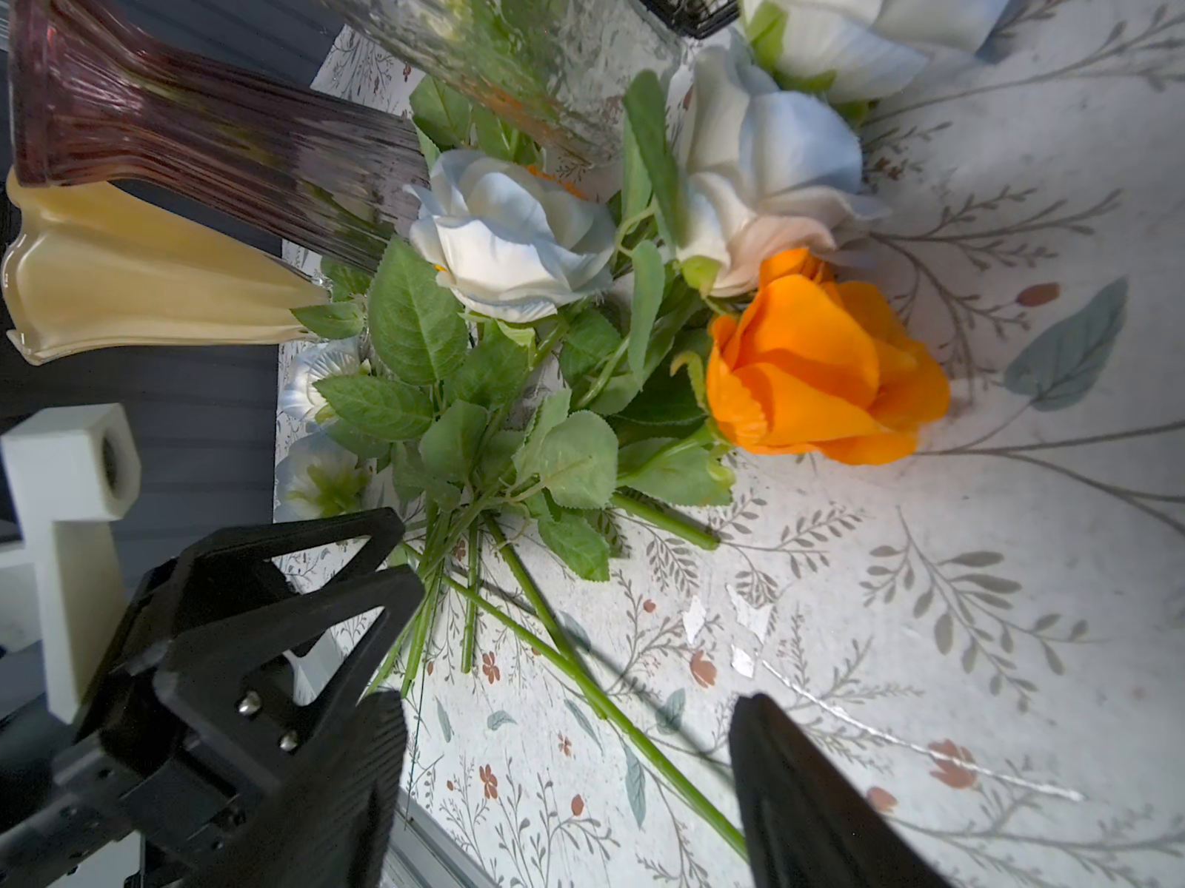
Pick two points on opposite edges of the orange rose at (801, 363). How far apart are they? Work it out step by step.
Real size ≈ 5.7 cm
Edge pixels: (743, 314), (910, 454)
Size in the image = √((910 − 743)² + (454 − 314)²) = 218 px
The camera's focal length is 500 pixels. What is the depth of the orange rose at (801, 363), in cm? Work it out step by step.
Depth = focal length × real size / size in the image = 500 × 5.7 / 218 = 13.1 cm
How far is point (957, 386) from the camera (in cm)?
14.7
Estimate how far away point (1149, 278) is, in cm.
12.1
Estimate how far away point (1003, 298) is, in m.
0.140
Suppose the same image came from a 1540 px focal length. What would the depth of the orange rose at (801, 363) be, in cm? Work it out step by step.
Depth = focal length × real size / size in the image = 1540 × 5.7 / 218 = 40.3 cm
